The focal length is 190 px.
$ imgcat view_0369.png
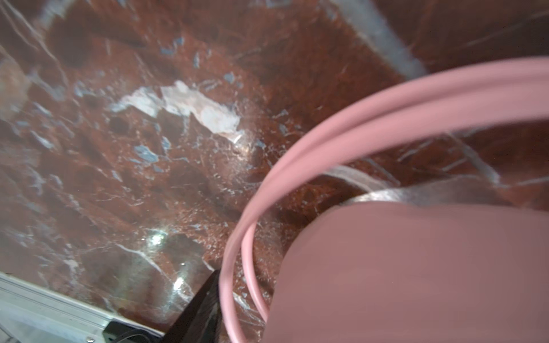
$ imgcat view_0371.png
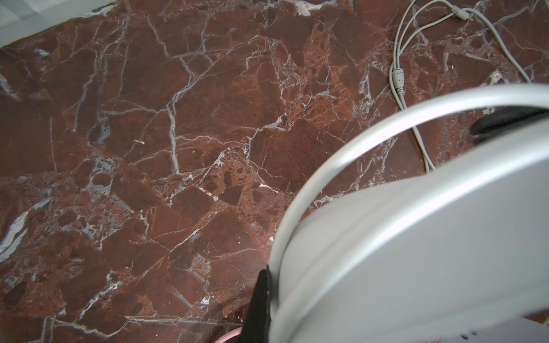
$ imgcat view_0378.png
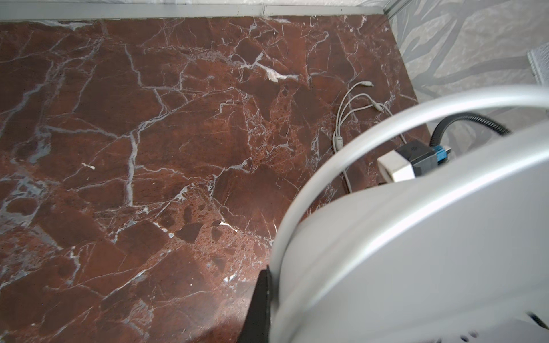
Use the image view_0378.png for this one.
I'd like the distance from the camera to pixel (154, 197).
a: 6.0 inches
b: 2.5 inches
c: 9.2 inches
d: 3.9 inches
c: 9.2 inches
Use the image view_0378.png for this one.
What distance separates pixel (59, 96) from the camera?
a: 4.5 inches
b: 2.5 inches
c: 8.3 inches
c: 8.3 inches
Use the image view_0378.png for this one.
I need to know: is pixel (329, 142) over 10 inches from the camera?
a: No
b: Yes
b: Yes
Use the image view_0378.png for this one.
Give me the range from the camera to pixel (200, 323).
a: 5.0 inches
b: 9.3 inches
b: 9.3 inches
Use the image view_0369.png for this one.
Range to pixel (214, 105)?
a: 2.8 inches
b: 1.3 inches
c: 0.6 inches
a: 2.8 inches
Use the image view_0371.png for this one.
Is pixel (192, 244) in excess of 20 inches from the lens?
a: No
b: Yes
a: No
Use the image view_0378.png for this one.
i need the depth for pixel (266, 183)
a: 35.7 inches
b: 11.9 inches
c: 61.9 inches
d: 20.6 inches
b: 11.9 inches
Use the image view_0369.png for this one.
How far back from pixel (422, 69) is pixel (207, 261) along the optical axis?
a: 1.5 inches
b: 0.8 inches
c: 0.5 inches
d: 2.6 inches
d: 2.6 inches
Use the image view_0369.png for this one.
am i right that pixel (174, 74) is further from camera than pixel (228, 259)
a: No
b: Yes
a: No
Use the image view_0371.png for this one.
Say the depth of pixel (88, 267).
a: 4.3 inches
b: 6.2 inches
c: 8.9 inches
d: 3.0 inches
c: 8.9 inches
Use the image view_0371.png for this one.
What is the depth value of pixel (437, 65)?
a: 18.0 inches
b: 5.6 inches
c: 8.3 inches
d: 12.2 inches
d: 12.2 inches
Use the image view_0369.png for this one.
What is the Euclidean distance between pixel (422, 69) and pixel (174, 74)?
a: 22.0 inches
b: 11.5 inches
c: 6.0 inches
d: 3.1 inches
d: 3.1 inches
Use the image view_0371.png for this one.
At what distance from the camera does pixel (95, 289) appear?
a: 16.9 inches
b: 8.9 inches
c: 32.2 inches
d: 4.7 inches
b: 8.9 inches
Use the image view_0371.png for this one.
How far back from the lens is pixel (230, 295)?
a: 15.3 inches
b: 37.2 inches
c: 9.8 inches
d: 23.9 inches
c: 9.8 inches
